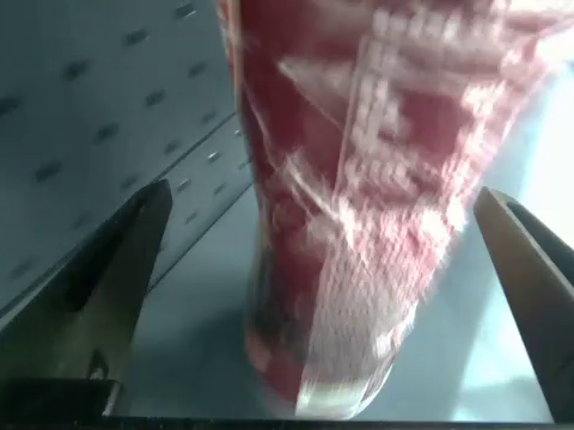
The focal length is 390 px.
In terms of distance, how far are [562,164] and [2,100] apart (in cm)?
32.8

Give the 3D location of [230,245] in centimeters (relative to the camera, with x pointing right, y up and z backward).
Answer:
(-3.1, -1.7, -21.8)

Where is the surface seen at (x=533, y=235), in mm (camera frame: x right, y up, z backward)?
(60, -5, -94)

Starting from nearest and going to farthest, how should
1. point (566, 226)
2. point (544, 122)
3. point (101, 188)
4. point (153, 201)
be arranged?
point (153, 201), point (101, 188), point (566, 226), point (544, 122)

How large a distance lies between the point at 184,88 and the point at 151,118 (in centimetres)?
2.0

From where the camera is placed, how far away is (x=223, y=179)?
21.5cm

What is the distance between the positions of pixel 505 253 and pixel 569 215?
187 millimetres

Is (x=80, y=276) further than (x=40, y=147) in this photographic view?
No

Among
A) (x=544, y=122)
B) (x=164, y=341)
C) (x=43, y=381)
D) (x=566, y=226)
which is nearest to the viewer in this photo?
(x=43, y=381)

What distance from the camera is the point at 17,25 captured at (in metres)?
0.10

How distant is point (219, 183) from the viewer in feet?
0.70

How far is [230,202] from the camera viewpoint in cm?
23.2

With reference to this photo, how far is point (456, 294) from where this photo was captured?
205mm

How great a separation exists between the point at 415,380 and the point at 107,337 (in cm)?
13.9

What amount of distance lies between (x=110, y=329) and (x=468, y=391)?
0.15m

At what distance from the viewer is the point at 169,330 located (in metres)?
0.19

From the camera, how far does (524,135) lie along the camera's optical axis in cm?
30.6

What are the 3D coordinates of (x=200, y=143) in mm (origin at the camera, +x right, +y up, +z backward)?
(-40, 33, -187)

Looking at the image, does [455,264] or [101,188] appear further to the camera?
[455,264]

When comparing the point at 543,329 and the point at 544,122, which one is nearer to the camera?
the point at 543,329

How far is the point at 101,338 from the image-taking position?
8.3cm

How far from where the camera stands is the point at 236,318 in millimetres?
191

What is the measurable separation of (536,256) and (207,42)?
0.469ft
